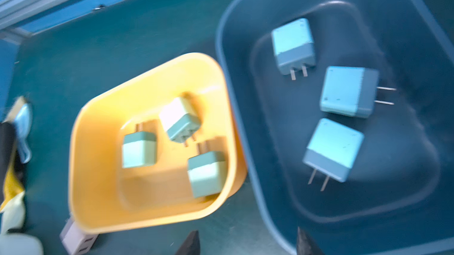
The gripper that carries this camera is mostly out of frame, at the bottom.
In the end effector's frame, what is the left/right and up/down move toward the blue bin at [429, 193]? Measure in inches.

right 6.2 in, down 1.4 in

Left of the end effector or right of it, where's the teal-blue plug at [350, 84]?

right

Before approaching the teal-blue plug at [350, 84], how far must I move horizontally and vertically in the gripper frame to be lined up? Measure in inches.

right 3.8 in, up 1.6 in

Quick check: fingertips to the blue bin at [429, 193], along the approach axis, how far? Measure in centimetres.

7.3 cm

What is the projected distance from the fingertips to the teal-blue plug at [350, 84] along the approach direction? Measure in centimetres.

13.0 cm

